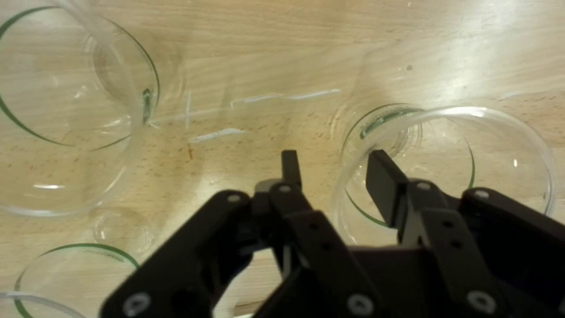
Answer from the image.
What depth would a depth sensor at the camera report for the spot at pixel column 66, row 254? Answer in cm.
26.4
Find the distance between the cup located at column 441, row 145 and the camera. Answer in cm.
23.5
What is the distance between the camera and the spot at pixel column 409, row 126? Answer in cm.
22.7
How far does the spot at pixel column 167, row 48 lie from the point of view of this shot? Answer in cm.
22.1
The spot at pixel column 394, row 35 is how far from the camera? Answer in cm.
21.3
